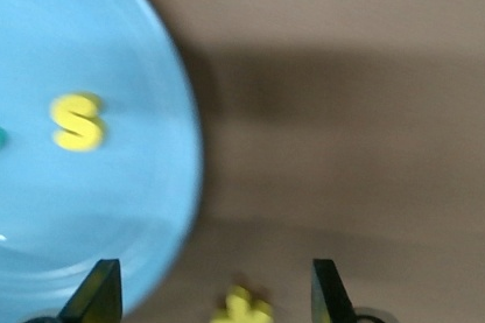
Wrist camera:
Operator: For alignment with the blue plate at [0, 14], what lateral step should the arm take?
Robot: 9.1 cm to the left
Operator: Vertical offset of the blue plate w.r.t. gripper axis, end-effector frame.
Robot: 9.9 cm up
Operator: would 1.8 cm of forward travel leave the gripper short of the blue plate
(yes/no)
Robot: Yes
